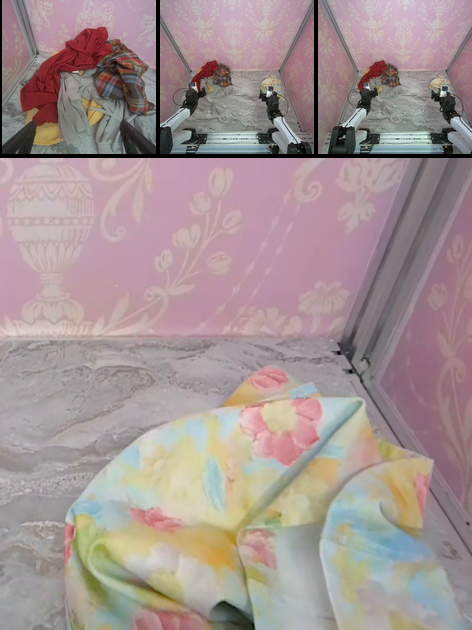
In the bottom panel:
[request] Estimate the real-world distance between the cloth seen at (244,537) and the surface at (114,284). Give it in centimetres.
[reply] approximately 30.5 cm
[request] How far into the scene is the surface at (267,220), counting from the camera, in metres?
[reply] approximately 0.537 m
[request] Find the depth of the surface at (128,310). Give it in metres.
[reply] approximately 0.552 m
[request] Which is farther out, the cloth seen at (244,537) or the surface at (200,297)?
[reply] the surface at (200,297)
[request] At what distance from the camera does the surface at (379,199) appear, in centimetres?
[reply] approximately 55.6 cm
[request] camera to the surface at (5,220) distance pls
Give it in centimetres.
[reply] approximately 46.0 cm
